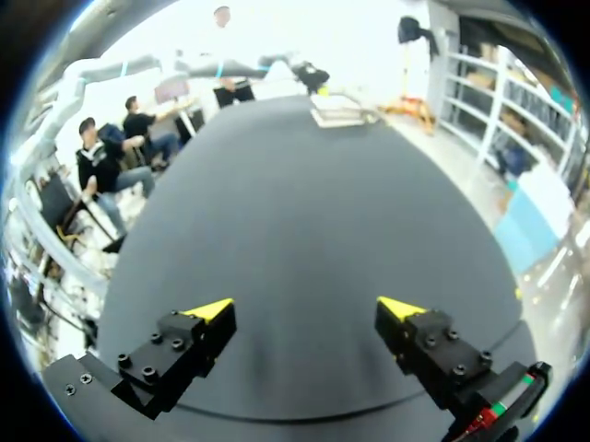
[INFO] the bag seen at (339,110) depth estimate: 50 centimetres.
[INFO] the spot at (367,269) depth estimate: 22 centimetres.
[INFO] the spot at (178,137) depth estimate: 212 centimetres.
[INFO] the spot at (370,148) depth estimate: 41 centimetres.
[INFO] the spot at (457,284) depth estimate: 19 centimetres.
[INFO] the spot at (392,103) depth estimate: 244 centimetres.
